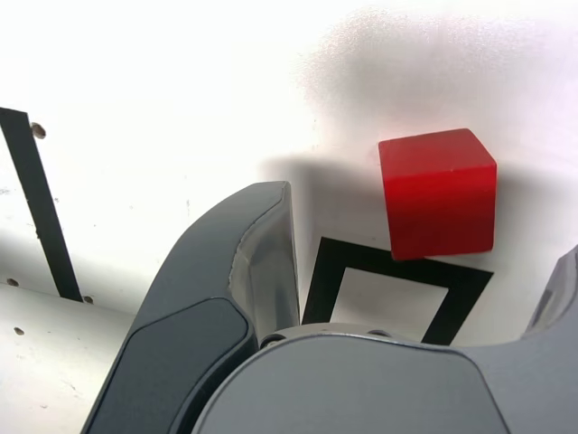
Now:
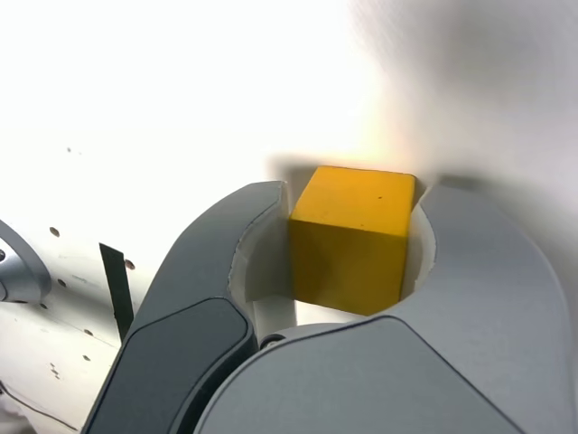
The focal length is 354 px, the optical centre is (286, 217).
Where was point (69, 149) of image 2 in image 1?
out of view
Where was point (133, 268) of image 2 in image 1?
[44, 135]
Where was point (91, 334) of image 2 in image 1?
[17, 284]
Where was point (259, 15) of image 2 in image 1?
out of view
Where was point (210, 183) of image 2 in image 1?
out of view
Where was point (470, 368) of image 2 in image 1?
out of view
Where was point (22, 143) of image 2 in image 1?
out of view
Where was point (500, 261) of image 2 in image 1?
out of view
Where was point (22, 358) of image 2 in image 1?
out of view
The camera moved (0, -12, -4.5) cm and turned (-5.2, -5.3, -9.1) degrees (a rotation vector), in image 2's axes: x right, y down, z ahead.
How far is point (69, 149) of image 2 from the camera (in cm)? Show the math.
Match in image 1: out of view, so can't triangulate
Depth ≈ 19.9 cm
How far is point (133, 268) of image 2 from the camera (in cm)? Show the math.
Match in image 1: (44, 135)
Lens distortion: small
Without the rotation = (44, 135) rotated by (5.2, 5.3, 9.1) degrees = (101, 72)
Parallax in y = 72 − 268 = -196 px
Pixels from centre = 72 − 217 = -145 px
Depth = (focal length × move down − pixels from centre × move ahead) ÷ parallax = (354 × (-12) − (-145) × (-4.5)) ÷ (-196) = (-4248 − 652.5) ÷ (-196) = -4900.5 ÷ (-196) = 25.0 cm
